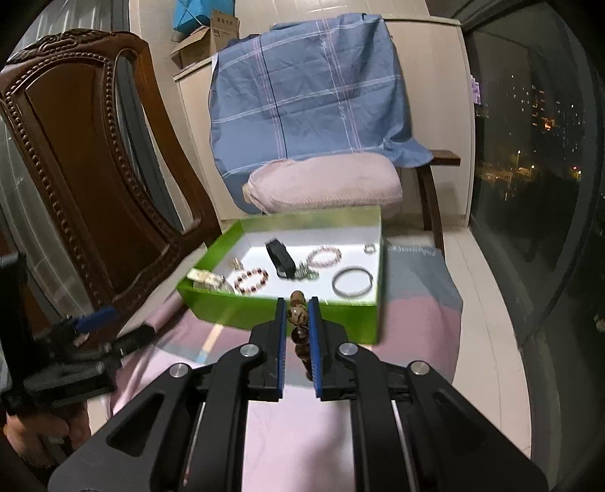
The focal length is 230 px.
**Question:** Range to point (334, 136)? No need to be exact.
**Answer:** About 38 inches.

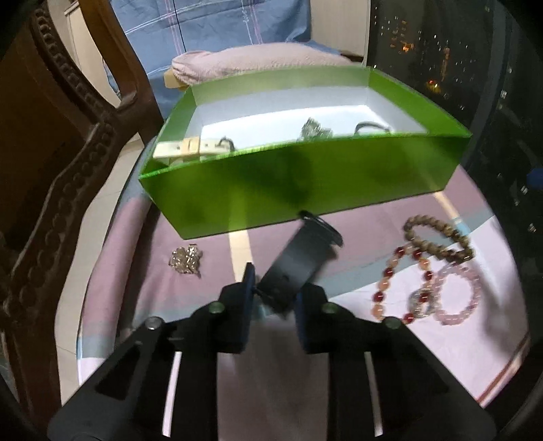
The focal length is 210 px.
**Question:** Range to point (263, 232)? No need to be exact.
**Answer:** About 6 inches.

